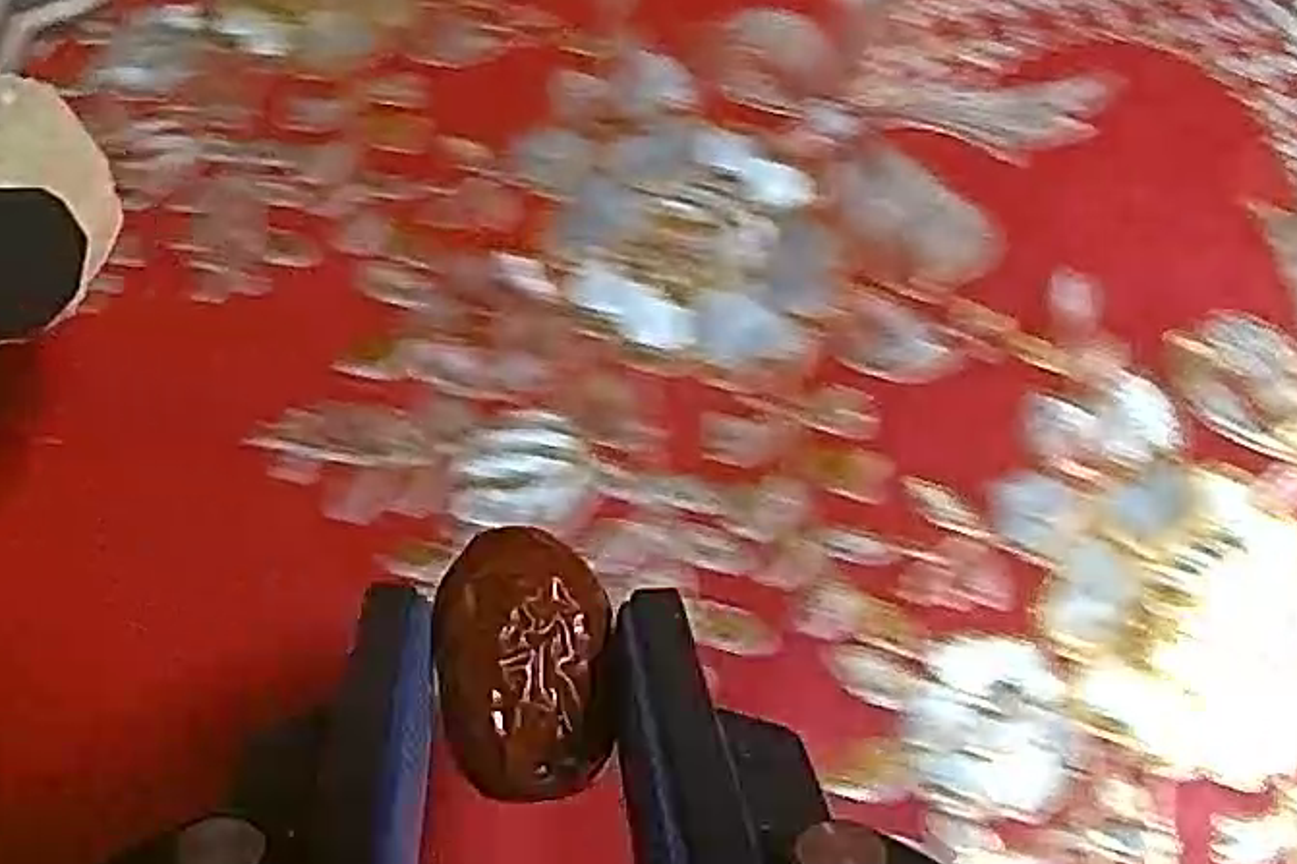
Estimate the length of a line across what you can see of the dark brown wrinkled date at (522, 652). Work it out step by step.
True size ≈ 2.9 cm
Endpoints: (522, 528), (522, 803)
Apparent size = 803 − 528 = 275 px
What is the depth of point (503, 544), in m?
0.123
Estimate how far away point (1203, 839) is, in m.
0.143
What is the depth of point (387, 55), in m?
0.236
